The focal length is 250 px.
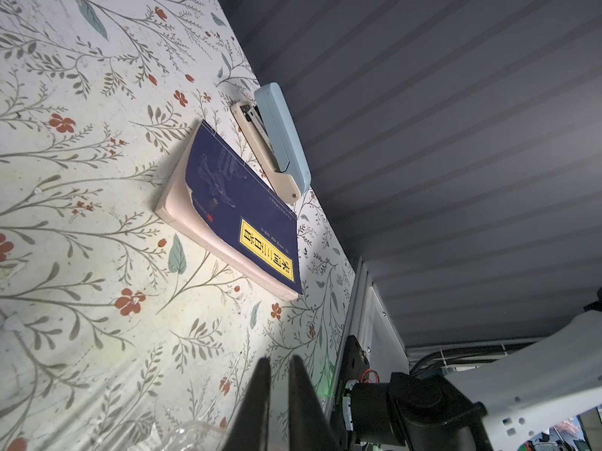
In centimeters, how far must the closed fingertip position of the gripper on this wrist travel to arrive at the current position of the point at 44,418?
13.1

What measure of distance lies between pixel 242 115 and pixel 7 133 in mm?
242

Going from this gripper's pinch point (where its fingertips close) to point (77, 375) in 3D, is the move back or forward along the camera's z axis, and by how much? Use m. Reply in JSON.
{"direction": "forward", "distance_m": 0.038}

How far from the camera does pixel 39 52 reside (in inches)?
6.37

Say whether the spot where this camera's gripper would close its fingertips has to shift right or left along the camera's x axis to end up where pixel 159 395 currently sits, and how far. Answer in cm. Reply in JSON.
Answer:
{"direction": "left", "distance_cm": 8.9}

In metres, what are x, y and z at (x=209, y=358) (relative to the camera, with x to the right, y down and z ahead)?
(-0.077, 0.104, 0.205)

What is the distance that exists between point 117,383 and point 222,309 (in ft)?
0.312

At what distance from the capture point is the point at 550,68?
0.393 m

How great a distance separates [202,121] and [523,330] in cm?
72.1

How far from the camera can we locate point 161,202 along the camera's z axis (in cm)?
19.8

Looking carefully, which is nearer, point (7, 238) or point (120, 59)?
point (7, 238)

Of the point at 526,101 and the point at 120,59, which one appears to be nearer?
the point at 120,59

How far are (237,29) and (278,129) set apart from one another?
11.86 inches

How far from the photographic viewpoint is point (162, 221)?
206 mm

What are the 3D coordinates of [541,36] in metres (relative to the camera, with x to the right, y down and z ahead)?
(0.328, -0.244, 0.382)

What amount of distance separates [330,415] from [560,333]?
28.1cm

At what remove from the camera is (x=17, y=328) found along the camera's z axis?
0.385 ft

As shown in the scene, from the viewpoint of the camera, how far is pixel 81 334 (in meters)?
0.139

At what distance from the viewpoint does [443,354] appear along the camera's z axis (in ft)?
2.085

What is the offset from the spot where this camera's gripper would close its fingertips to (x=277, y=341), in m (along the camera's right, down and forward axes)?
(-0.019, 0.071, 0.187)

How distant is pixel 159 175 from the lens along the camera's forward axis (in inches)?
8.50

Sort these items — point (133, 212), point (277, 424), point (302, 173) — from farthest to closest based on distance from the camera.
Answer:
point (302, 173), point (277, 424), point (133, 212)

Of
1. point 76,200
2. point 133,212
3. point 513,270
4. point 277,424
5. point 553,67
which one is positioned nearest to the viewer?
point 76,200

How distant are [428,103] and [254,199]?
1.142 feet

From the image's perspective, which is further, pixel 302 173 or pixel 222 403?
pixel 302 173

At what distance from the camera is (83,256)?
0.151 m

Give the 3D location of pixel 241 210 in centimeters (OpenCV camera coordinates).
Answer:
(-6.6, -1.5, 27.1)
